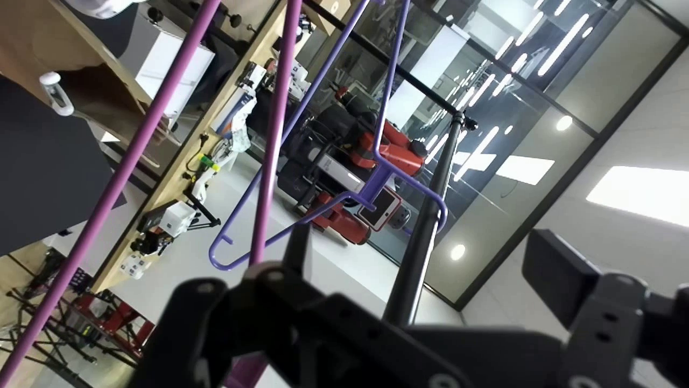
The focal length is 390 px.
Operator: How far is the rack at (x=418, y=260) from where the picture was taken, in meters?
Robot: Estimated at 0.340 meters.
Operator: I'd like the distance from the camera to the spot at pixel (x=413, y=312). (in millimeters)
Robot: 279 millimeters, roughly.
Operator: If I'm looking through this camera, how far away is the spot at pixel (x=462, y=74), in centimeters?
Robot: Looks like 359.1 centimeters.
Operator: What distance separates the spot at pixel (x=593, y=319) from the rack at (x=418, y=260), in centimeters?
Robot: Approximately 25.1 centimeters.
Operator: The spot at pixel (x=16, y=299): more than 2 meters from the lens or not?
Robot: yes
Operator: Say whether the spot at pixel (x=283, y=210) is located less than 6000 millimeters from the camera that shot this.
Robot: yes
